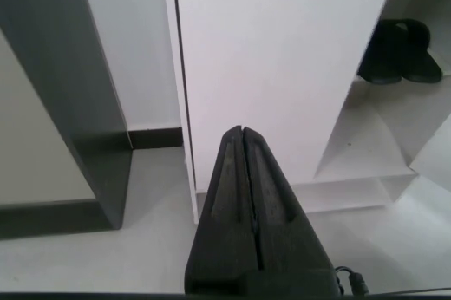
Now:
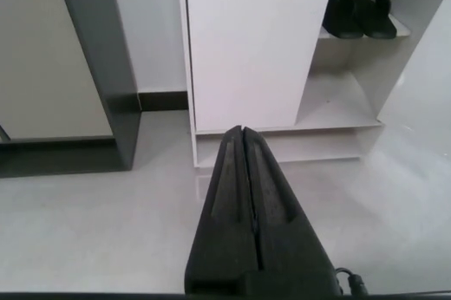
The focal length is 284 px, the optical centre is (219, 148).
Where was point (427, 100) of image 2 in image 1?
out of view
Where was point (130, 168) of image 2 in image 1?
[119, 226]
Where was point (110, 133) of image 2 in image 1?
[92, 195]
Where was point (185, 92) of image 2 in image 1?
[179, 128]
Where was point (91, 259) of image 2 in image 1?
out of view
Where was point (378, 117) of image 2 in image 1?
[411, 165]
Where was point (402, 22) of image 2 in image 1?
[445, 58]
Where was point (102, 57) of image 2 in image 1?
[79, 110]
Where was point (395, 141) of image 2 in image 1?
[422, 182]
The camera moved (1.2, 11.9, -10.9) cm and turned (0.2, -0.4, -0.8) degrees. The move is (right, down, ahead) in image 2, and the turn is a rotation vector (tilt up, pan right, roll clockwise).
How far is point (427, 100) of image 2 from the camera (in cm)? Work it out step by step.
In image 1: out of view, so can't triangulate
Depth ≈ 58.3 cm
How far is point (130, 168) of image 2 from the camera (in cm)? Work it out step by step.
In image 1: (119, 226)
Lens distortion: small
With the camera's turn undone = (119, 226) rotated by (-0.2, 0.4, 0.8) degrees = (120, 225)
Shift in y = 225 - 168 = 57 px
Pixels from centre = 225 - 148 = 77 px
Depth = (focal length * move down - pixels from centre * move ahead) / shift = (284 * 11.9 - 77 * (-10.9)) / 57 = (3379.6 - (-839.3)) / 57 = 4218.9 / 57 = 74.0 cm
